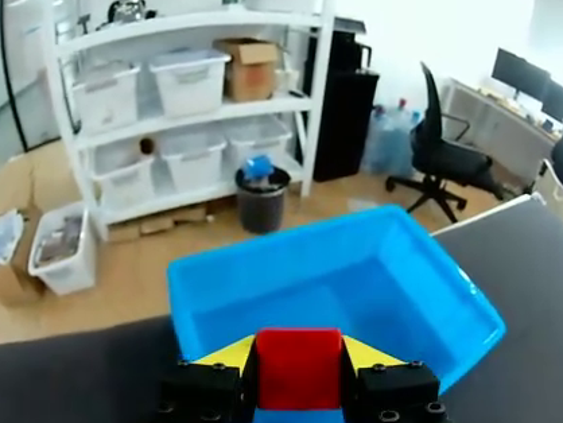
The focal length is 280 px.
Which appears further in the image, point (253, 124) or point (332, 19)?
point (253, 124)

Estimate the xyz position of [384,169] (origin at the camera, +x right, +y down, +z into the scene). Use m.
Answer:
(0.694, -0.296, 1.829)

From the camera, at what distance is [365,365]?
8.9 centimetres

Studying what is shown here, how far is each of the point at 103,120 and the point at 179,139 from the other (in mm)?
391

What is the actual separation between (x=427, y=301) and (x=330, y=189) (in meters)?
1.453

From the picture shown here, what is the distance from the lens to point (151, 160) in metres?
1.140

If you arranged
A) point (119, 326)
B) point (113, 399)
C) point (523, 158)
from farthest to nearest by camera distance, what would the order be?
point (523, 158), point (119, 326), point (113, 399)

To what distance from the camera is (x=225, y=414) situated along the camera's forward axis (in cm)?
6.8

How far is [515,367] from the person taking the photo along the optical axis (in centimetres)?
19.4

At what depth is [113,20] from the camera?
31.05 inches

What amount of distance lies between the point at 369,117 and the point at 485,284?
1446 mm

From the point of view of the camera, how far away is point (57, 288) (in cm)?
96.1

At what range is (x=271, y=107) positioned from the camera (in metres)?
1.183

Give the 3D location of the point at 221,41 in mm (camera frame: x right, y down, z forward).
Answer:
(-286, -792, 1129)

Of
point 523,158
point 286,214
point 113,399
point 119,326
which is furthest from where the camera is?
point 523,158

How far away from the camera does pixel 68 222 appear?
3.786 feet

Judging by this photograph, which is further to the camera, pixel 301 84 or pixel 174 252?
pixel 301 84

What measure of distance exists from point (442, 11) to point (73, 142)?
2548 mm

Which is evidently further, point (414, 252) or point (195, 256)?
point (414, 252)

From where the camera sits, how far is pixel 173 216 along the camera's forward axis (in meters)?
1.356

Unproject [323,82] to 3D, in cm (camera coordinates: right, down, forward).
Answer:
(18.4, -58.7, 118.9)

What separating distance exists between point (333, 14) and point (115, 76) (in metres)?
0.900

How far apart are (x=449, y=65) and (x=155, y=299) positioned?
2.651 m
